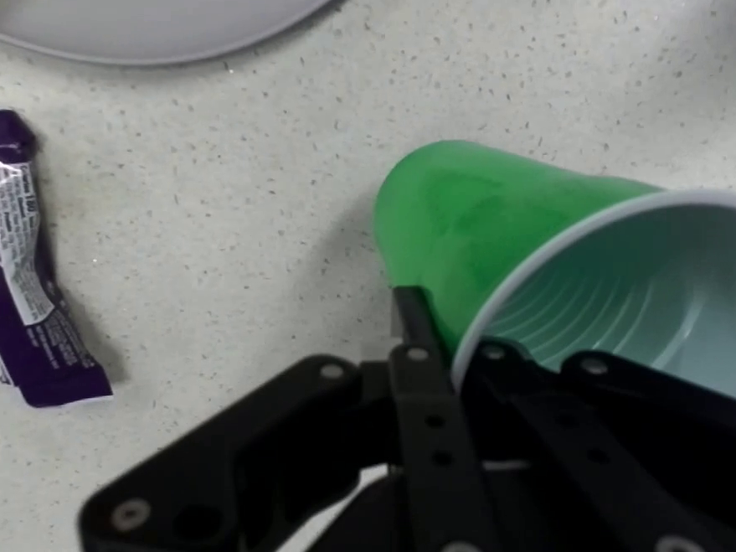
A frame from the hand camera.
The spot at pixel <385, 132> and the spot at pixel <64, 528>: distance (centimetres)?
30.5
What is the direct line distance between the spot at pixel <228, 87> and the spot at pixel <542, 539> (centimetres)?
22.8
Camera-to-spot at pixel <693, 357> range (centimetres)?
17.7
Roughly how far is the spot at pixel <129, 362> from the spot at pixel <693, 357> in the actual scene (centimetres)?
25.8
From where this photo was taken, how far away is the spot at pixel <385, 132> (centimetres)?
28.8
